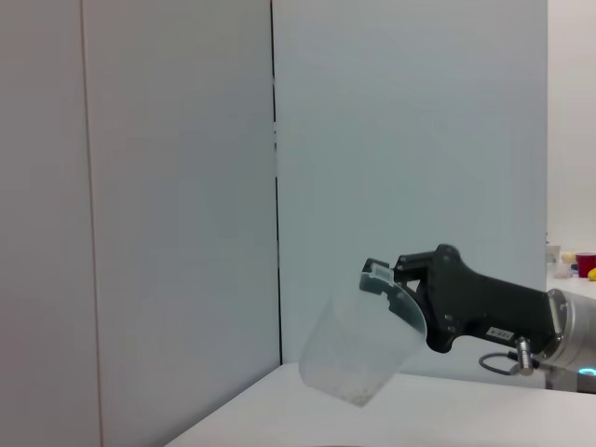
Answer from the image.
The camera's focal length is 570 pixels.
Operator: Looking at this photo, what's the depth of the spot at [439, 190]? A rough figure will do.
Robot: 81 cm.
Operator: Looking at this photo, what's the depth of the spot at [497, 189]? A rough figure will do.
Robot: 78 cm.
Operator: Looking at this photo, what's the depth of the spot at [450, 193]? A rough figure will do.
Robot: 81 cm.
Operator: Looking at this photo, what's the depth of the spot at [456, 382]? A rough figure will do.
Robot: 81 cm.
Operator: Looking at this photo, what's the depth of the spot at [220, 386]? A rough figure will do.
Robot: 76 cm.
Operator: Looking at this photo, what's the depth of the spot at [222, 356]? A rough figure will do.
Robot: 77 cm.
